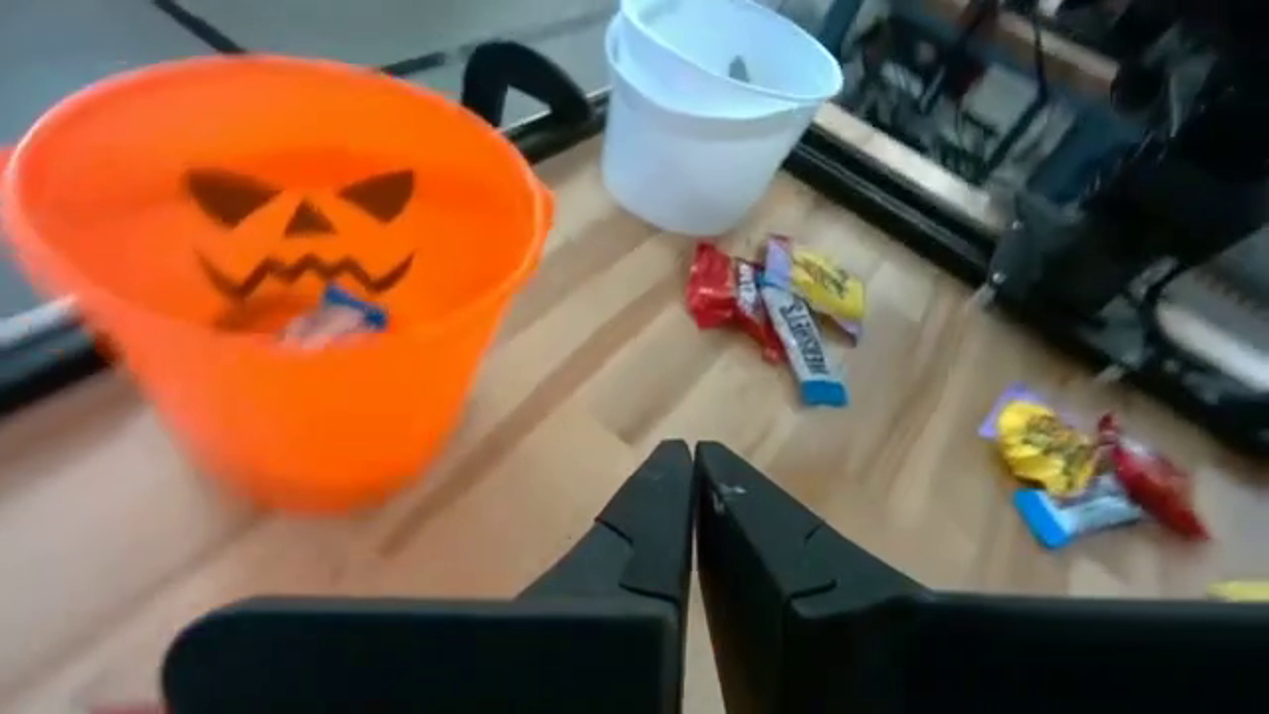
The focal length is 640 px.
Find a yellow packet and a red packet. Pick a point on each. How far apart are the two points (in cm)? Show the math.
Yellow packet: at (800, 270), depth ≈ 42.9 cm
Red packet: at (724, 278), depth ≈ 40.0 cm
Offset in the image plane ≈ 5.5 cm
Depth offset = 42.9 - 40.0 = 2.9 cm
Straight-line distance = sqrt(offset in the image plane^2 + depth offset^2) = sqrt(5.5^2 + 2.9^2) = 6.2 cm
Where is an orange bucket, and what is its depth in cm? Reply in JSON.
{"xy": [227, 181], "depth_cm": 24.7}
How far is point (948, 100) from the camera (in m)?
2.82
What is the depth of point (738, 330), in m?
0.39
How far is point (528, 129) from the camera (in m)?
0.45
